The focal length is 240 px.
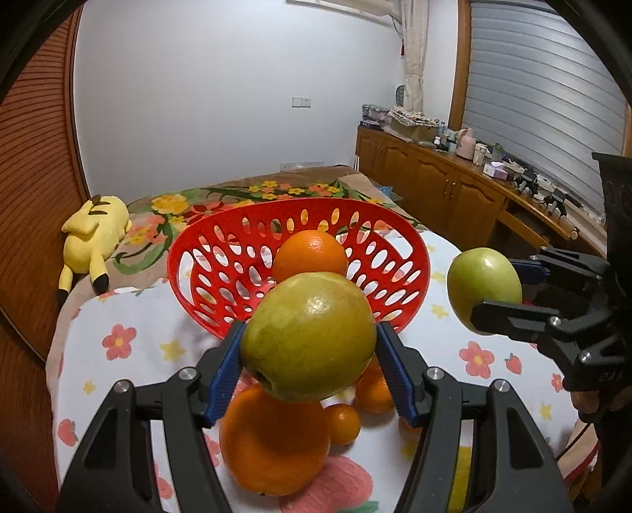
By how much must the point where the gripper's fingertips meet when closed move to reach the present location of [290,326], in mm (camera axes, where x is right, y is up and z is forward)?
(-8, 11, -44)

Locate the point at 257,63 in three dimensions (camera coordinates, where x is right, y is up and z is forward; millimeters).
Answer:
(-437, 1525, 1363)

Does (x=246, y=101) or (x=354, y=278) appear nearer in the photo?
(x=354, y=278)

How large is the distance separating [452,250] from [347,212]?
0.245 metres

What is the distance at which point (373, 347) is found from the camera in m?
0.101

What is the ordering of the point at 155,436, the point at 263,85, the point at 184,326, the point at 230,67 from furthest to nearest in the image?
the point at 263,85, the point at 230,67, the point at 184,326, the point at 155,436

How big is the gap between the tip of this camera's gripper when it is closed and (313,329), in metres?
0.045

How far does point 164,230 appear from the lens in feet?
2.853

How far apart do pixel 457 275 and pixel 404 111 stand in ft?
6.211

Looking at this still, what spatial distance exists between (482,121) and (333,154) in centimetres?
140.3

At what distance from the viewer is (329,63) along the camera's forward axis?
1.544m

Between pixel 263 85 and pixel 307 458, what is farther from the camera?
pixel 263 85

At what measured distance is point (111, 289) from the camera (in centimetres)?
54.8

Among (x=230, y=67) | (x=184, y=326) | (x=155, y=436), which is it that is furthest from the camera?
(x=230, y=67)

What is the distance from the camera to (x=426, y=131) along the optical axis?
147.1 centimetres

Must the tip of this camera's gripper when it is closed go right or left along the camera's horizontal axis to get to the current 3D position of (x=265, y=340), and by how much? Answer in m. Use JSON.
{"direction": "left", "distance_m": 0.018}

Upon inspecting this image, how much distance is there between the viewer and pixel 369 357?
0.326ft

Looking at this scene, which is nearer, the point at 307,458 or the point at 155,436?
the point at 307,458

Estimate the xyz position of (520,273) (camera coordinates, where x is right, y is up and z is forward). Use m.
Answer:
(0.145, -0.008, 0.126)

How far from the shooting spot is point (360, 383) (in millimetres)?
184

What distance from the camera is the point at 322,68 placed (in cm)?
156.0

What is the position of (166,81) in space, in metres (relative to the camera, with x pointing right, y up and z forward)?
(-1.079, 1.327, 1.150)

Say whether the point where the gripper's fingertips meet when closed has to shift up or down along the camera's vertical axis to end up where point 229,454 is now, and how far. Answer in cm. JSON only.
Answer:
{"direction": "down", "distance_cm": 8.2}

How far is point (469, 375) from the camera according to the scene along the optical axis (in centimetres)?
21.6

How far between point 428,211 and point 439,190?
0.188m

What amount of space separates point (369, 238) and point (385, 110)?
1.936 m

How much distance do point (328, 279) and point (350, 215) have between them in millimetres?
217
